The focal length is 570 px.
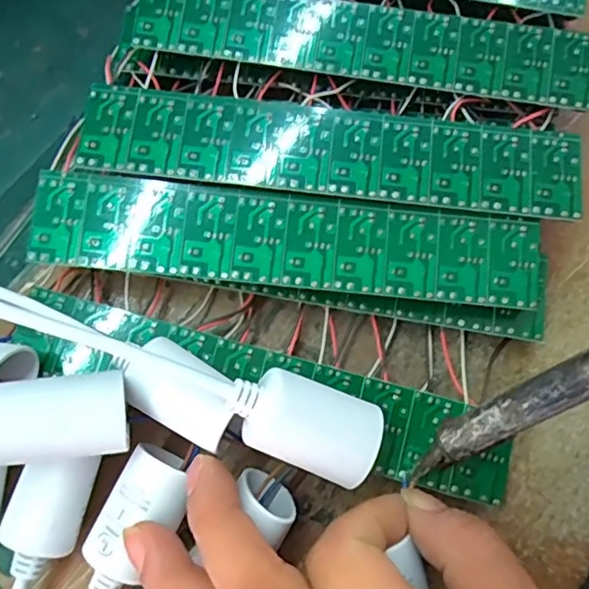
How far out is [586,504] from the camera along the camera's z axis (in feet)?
0.759

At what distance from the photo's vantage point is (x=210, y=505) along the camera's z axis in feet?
0.603

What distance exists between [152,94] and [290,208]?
7.6 cm

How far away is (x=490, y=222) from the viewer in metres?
0.230

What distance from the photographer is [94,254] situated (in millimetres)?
226

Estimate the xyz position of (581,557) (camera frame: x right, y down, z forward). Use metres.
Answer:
(0.115, 0.105, 0.226)

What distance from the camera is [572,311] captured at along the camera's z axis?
0.825 ft

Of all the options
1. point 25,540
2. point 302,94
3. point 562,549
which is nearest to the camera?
point 25,540

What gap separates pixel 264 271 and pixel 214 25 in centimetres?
11.6

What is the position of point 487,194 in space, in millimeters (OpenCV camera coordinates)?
(78, -40, 228)

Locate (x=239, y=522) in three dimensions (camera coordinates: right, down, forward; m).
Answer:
(-0.018, 0.073, 0.182)

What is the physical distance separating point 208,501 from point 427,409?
0.093 meters

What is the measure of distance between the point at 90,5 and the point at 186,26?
0.074 metres

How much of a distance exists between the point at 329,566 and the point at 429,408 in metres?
0.079

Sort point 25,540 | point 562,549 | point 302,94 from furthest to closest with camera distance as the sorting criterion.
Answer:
1. point 302,94
2. point 562,549
3. point 25,540

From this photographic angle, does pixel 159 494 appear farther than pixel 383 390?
No

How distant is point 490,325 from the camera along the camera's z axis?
23.4 cm

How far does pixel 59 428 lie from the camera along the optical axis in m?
0.190

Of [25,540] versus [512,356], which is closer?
[25,540]

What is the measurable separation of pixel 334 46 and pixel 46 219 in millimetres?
143

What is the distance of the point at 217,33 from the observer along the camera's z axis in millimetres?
250

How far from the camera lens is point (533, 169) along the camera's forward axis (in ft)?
0.755
